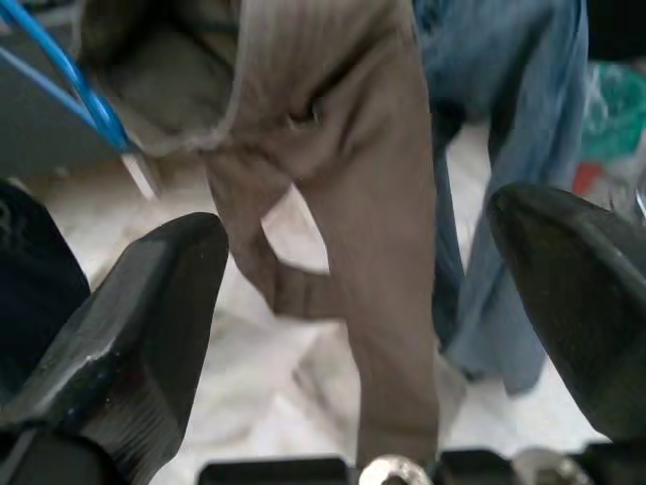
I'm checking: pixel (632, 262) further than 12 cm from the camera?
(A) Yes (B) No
(B)
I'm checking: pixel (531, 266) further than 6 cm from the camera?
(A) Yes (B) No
(A)
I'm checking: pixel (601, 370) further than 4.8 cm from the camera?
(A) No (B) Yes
(B)
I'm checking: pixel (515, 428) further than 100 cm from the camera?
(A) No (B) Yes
(A)
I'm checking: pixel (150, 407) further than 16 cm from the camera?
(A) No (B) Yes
(A)
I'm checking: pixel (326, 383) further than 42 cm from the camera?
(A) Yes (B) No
(A)
